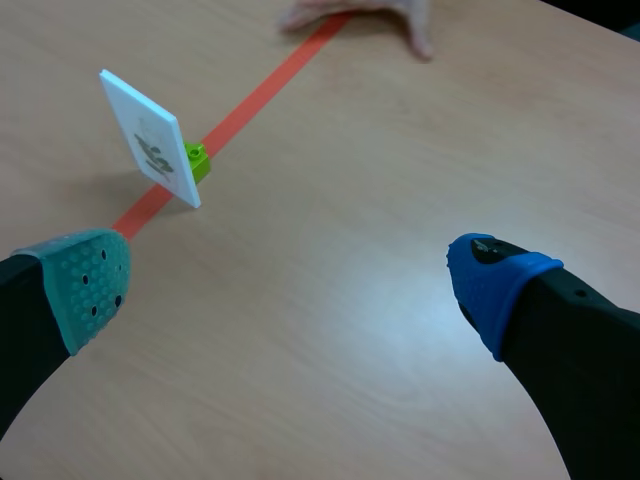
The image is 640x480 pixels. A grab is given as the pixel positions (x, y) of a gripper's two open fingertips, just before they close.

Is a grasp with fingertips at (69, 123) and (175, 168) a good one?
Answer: No

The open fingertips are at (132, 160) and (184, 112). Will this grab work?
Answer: Yes

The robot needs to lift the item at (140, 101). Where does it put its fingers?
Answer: [[104, 104], [192, 156]]

